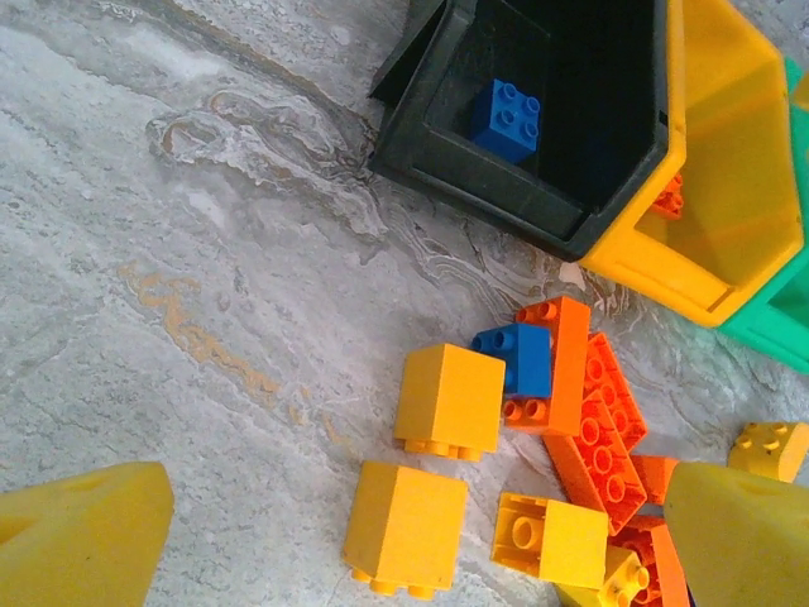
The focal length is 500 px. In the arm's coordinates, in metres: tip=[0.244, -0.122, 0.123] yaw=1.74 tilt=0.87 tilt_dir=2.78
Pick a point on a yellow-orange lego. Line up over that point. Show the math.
Yellow-orange lego: at (402, 538)
Spot straight below the gripper: (264, 467)
Error right in the picture ≈ 0.043 m
Error up in the picture ≈ -0.024 m
Picture right, in the arm's axes = (cos(yaw), sin(yaw)) = (cos(1.74), sin(1.74)) = (-0.168, 0.986)
Picture up, in the arm's axes = (-sin(yaw), cos(yaw)) = (-0.986, -0.168)
Move = error right × picture right + error up × picture up = 0.043 × (-0.168, 0.986) + (-0.024) × (-0.986, -0.168) = (0.016, 0.046) m
Goal = tip + move = (0.244, -0.122) + (0.016, 0.046) = (0.260, -0.076) m
Distance to move = √(0.016² + 0.046²) = 0.049 m
Lined up already (within 0.02 m)? 0.049 ≥ 0.02, so no
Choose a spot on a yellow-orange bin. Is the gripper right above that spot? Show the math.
Yellow-orange bin: at (735, 98)
Spot straight below the gripper: (264, 467)
Error right in the picture ≈ 0.278 m
Error up in the picture ≈ 0.230 m
Picture right, in the arm's axes = (cos(yaw), sin(yaw)) = (cos(1.74), sin(1.74)) = (-0.168, 0.986)
Picture up, in the arm's axes = (-sin(yaw), cos(yaw)) = (-0.986, -0.168)
Move = error right × picture right + error up × picture up = 0.278 × (-0.168, 0.986) + 0.230 × (-0.986, -0.168) = (-0.273, 0.235) m
Goal = tip + move = (0.244, -0.122) + (-0.273, 0.235) = (-0.029, 0.113) m
Distance to move = √((-0.273)² + 0.235²) = 0.360 m
Lined up (within 0.02 m)? 0.360 ≥ 0.02, so no
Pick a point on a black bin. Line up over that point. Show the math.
Black bin: at (588, 57)
Spot straight below the gripper: (264, 467)
Error right in the picture ≈ 0.156 m
Error up in the picture ≈ 0.222 m
Picture right, in the arm's axes = (cos(yaw), sin(yaw)) = (cos(1.74), sin(1.74)) = (-0.168, 0.986)
Picture up, in the arm's axes = (-sin(yaw), cos(yaw)) = (-0.986, -0.168)
Move = error right × picture right + error up × picture up = 0.156 × (-0.168, 0.986) + 0.222 × (-0.986, -0.168) = (-0.245, 0.117) m
Goal = tip + move = (0.244, -0.122) + (-0.245, 0.117) = (-0.001, -0.005) m
Distance to move = √((-0.245)² + 0.117²) = 0.272 m
Lined up already (within 0.02 m)? 0.272 ≥ 0.02, so no
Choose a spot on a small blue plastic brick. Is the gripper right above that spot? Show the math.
Small blue plastic brick: at (521, 344)
Spot straight below the gripper: (264, 467)
Error right in the picture ≈ 0.101 m
Error up in the picture ≈ 0.051 m
Picture right, in the arm's axes = (cos(yaw), sin(yaw)) = (cos(1.74), sin(1.74)) = (-0.168, 0.986)
Picture up, in the arm's axes = (-sin(yaw), cos(yaw)) = (-0.986, -0.168)
Move = error right × picture right + error up × picture up = 0.101 × (-0.168, 0.986) + 0.051 × (-0.986, -0.168) = (-0.067, 0.091) m
Goal = tip + move = (0.244, -0.122) + (-0.067, 0.091) = (0.177, -0.031) m
Distance to move = √((-0.067)² + 0.091²) = 0.113 m
Lined up (within 0.02 m)? 0.113 ≥ 0.02, so no
